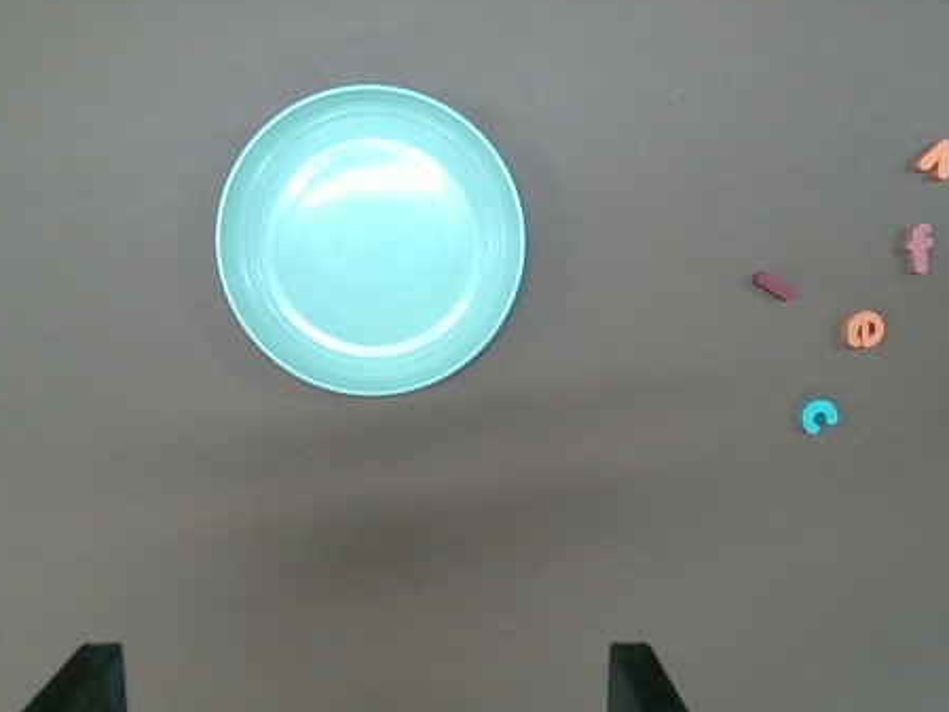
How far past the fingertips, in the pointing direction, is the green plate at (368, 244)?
Estimated 0.389 m.
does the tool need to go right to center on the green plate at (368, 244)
no
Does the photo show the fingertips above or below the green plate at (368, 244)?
In the photo, the fingertips are below the green plate at (368, 244).
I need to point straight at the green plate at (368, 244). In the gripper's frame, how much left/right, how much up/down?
Shift 0.025 m to the left and 0.100 m up.
